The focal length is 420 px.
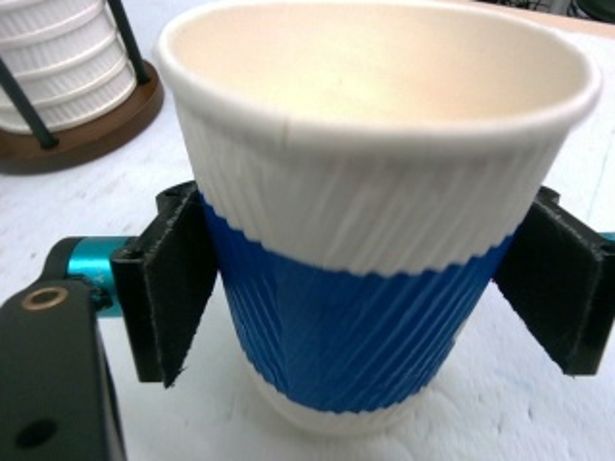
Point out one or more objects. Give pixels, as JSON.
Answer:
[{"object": "blue band", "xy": [358, 333]}]

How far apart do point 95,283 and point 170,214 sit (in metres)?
0.02

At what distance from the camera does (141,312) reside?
73 mm

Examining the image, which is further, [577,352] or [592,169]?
[592,169]

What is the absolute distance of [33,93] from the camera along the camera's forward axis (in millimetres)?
194

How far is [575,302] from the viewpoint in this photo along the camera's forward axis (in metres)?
0.07

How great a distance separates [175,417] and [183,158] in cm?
12.5

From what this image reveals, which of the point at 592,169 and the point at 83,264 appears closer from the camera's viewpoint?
the point at 83,264

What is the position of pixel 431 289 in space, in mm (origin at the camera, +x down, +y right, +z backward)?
(9, 20, -66)

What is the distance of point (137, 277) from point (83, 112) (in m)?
0.18

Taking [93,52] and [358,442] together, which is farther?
[93,52]

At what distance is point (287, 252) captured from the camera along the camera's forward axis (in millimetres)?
63

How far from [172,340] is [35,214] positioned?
0.15 metres

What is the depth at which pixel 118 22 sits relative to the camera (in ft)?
0.69

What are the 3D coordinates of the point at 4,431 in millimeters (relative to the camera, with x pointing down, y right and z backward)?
(22, -33, -46)

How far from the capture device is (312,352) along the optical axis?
0.08 m

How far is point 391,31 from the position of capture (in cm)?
9.3

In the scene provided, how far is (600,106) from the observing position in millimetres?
211
